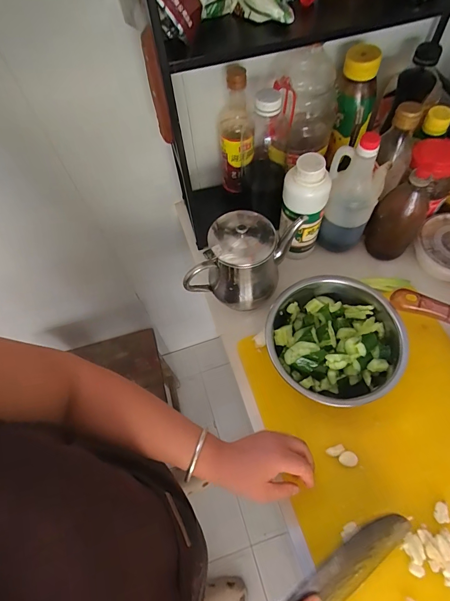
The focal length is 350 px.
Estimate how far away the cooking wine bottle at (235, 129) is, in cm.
61.9
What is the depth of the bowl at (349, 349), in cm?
53.7
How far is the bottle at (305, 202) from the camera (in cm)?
59.2
